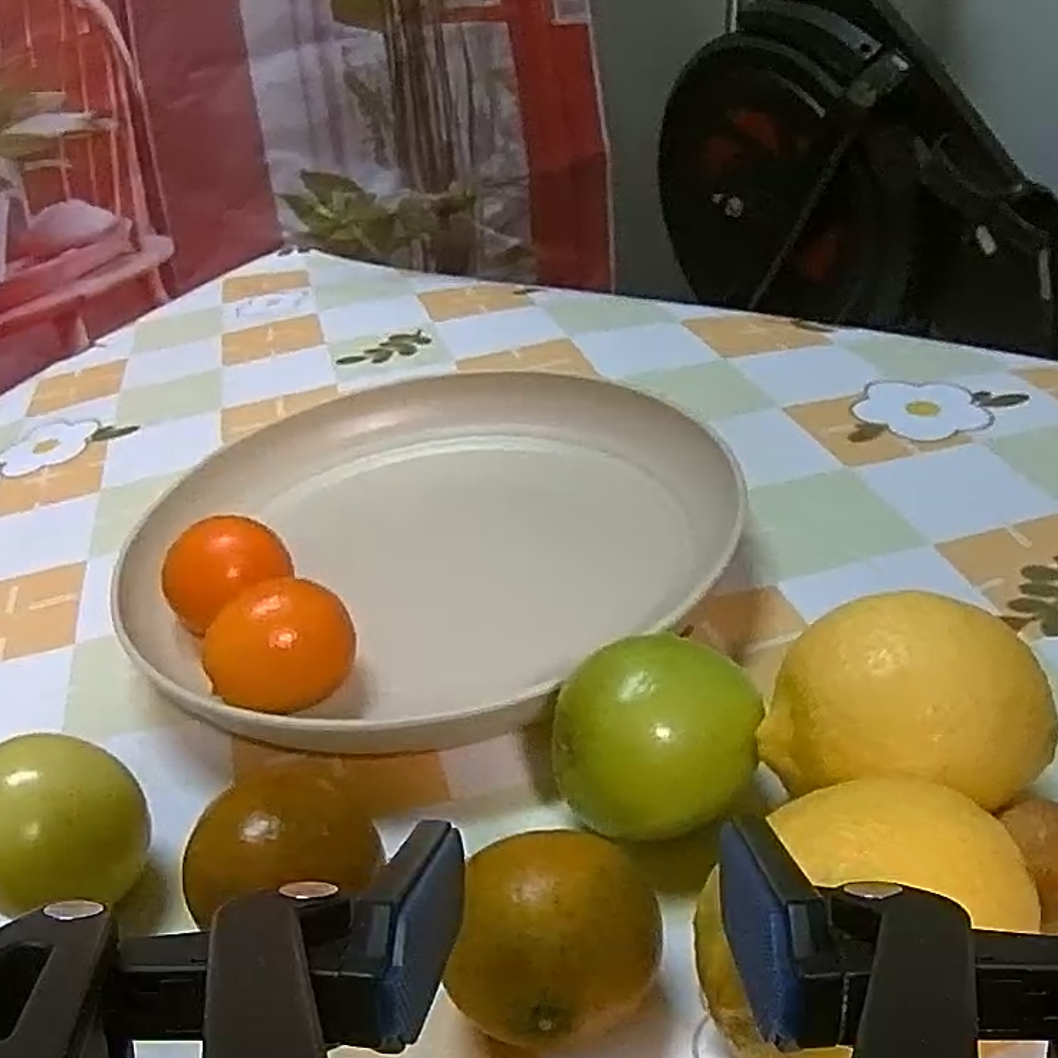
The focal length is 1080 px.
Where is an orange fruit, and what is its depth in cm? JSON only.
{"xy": [278, 647], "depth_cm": 27.2}
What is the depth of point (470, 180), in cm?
109.3
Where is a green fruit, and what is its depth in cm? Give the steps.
Position in the image: (653, 725)
Edge pixels: (657, 634), (657, 838)
Apparent size = 838 - 634 = 204 px
True size ≈ 4.5 cm
Depth = focal length × true size / apparent size = 1080 × 4.5 / 204 = 23.8 cm
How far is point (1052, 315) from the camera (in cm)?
98.5
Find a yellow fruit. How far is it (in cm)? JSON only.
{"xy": [916, 686], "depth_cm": 20.9}
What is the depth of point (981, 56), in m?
1.251
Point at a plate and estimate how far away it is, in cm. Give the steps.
Position in the image: (493, 523)
Edge pixels: (121, 639), (741, 484)
Apparent size = √((741 - 121)² + (639 - 484)²) = 639 px
True size ≈ 19.2 cm
Depth = focal length × true size / apparent size = 1080 × 19.2 / 639 = 32.5 cm
